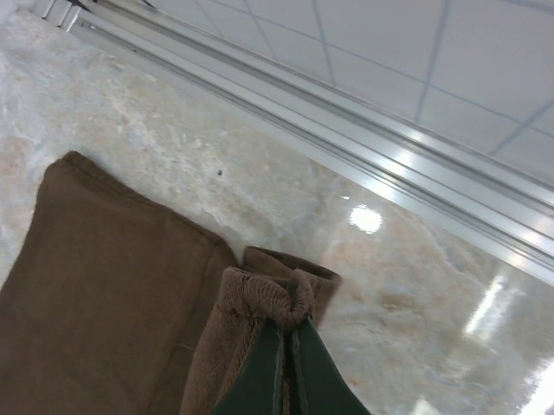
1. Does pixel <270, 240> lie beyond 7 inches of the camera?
Yes
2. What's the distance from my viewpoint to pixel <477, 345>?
Roughly 21.6 centimetres
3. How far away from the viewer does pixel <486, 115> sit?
Roughly 21.8 centimetres
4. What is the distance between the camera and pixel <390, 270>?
Roughly 23.7 centimetres
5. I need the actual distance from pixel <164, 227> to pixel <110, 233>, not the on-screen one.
Roughly 5.9 centimetres
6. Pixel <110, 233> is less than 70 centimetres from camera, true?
Yes
